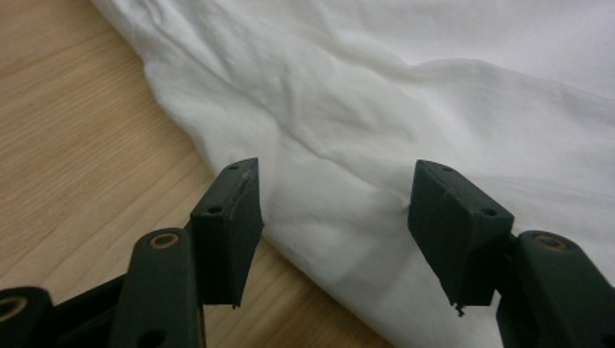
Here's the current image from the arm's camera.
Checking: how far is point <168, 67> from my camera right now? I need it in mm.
159 mm
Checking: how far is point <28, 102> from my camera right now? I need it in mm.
150 mm
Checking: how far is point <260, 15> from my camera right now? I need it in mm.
169 mm
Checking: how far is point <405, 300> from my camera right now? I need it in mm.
97 mm
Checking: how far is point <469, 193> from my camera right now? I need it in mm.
81 mm
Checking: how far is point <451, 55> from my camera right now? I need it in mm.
170 mm
